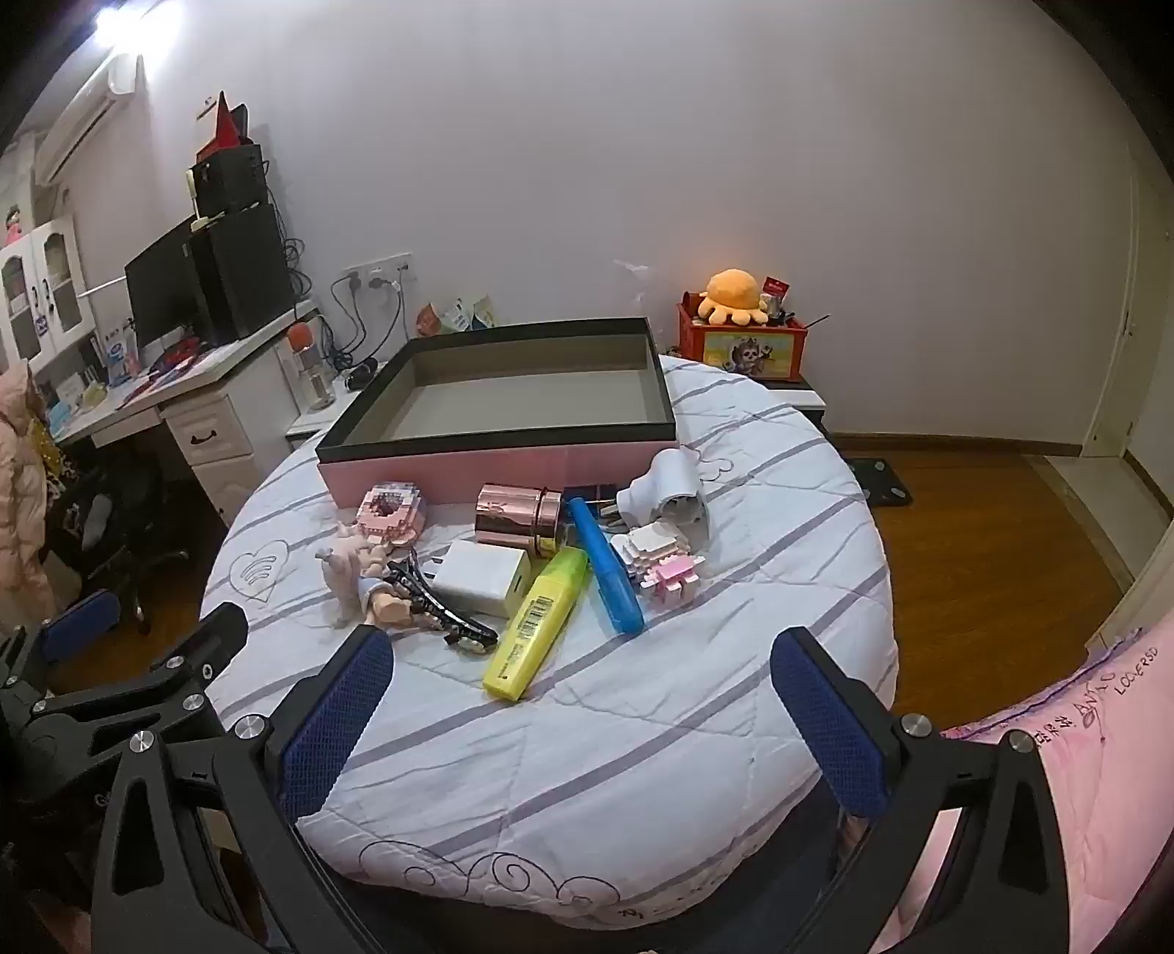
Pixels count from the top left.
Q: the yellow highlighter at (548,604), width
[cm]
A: 2.6
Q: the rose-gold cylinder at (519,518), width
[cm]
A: 3.7
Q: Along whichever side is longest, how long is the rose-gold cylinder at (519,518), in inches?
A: 2.1
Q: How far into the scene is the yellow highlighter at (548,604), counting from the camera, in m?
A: 0.248
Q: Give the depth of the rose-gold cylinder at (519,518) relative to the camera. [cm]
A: 27.4
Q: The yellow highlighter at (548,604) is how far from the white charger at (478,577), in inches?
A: 1.8
